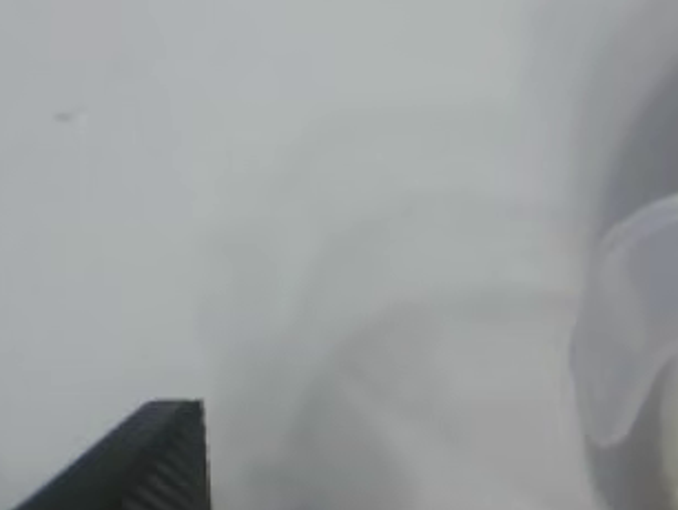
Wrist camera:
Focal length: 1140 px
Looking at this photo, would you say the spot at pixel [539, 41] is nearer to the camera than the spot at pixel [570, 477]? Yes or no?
no
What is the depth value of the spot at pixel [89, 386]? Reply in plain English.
That's 20.5 cm.
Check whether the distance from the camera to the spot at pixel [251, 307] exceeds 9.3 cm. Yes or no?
yes
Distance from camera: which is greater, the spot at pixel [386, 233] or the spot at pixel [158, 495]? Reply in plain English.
The spot at pixel [386, 233], it's more distant.
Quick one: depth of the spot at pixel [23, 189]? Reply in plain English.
The camera is 23.6 cm from the spot at pixel [23, 189].
